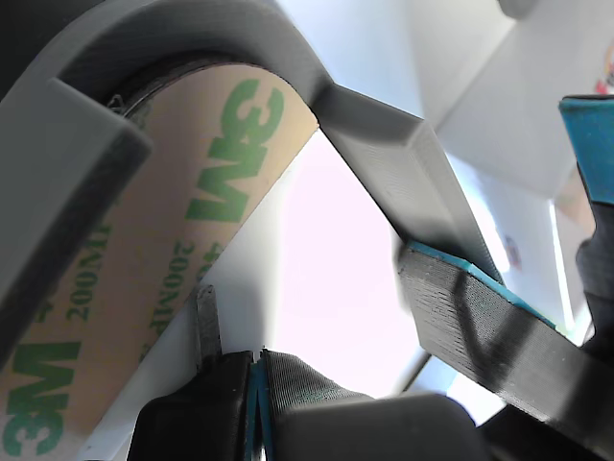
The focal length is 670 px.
1. Say the depth of the spot at pixel (203, 26).
(A) 0.195 metres (B) 0.093 metres
(B) 0.093 metres
2. Say the depth of the spot at pixel (79, 349).
(A) 0.095 metres (B) 0.047 metres (C) 0.193 metres
(A) 0.095 metres
3. Say the depth of the spot at pixel (485, 60).
(A) 0.694 metres (B) 0.334 metres
(B) 0.334 metres
4. Say the depth of the spot at pixel (71, 442).
(A) 0.022 metres (B) 0.221 metres (C) 0.102 metres (D) 0.047 metres
(C) 0.102 metres
5. Say the depth of the spot at pixel (365, 56).
(A) 0.266 metres (B) 0.379 metres (C) 0.187 metres (D) 0.539 metres
(A) 0.266 metres
